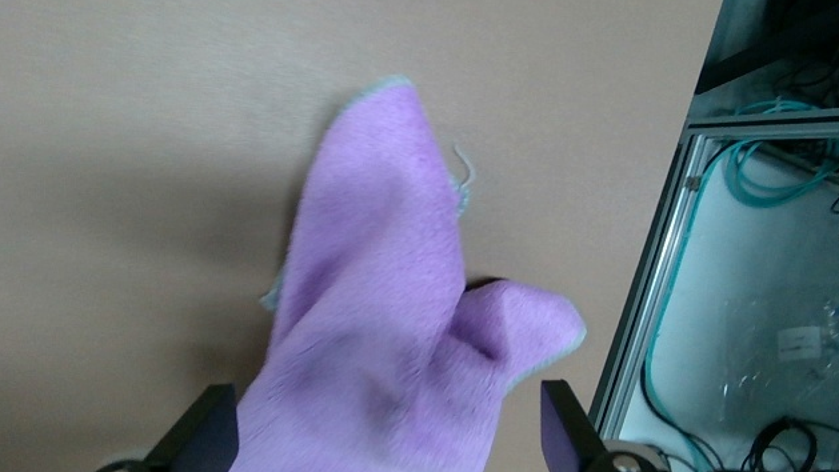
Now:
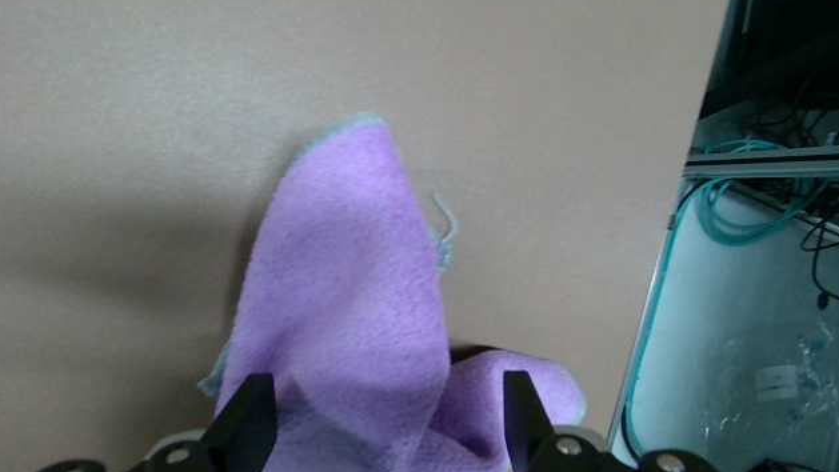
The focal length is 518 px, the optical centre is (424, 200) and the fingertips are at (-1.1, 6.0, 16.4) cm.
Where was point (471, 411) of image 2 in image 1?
[484, 325]
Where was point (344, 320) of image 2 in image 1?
[379, 243]
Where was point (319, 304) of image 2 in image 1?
[359, 233]
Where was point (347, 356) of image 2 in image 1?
[381, 271]
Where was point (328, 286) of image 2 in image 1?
[366, 218]
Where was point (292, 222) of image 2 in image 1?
[336, 166]
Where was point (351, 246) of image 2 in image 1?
[384, 184]
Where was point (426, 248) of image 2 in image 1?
[446, 187]
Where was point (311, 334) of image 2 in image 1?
[352, 256]
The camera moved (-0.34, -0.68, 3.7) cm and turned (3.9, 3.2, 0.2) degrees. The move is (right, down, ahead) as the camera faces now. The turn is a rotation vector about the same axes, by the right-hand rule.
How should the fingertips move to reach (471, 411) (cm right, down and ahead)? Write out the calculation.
In image 1: (484, 325)
Lens distortion: small
With the camera's turn undone = (484, 325) rotated by (-3.9, -3.2, -0.2) degrees = (456, 362)
Parallax in y = 362 - 411 = -49 px
Pixels from centre = 362 - 200 = 162 px
Depth = (focal length × move down - pixels from centre × move ahead) / parallax = (518 × (-0.68) - 162 × 3.7) / (-49) = (-352.24 - 599.4) / (-49) = -951.64 / (-49) = 19.4 cm
Right of the camera = (x - centre x) × depth / focal length = (471 - 424) × 19.4 / 518 = 1.8 cm
Down from the camera = (y - centre y) × depth / focal length = (411 - 200) × 19.4 / 518 = 7.9 cm
From the fingertips = (right, down, depth) - fingertips = (1.8, 7.9, 19.4) - (-1.1, 6.0, 16.4) = (2.9, 1.9, 3.0) cm
Between the fingers? no
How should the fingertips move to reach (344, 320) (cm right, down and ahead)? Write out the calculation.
In image 1: (379, 243)
Lens distortion: small
With the camera's turn undone = (379, 243) rotated by (-3.9, -3.2, -0.2) degrees = (349, 279)
Parallax in y = 279 - 320 = -41 px
Pixels from centre = 279 - 200 = 79 px
Depth = (focal length × move down - pixels from centre × move ahead) / parallax = (518 × (-0.68) - 79 × 3.7) / (-41) = (-352.24 - 292.3) / (-41) = -644.54 / (-41) = 15.7 cm
Right of the camera = (x - centre x) × depth / focal length = (344 - 424) × 15.7 / 518 = -2.4 cm
Down from the camera = (y - centre y) × depth / focal length = (320 - 200) × 15.7 / 518 = 3.6 cm
From the fingertips = (right, down, depth) - fingertips = (-2.4, 3.6, 15.7) - (-1.1, 6.0, 16.4) = (-1.3, -2.4, -0.7) cm
Between the fingers? no
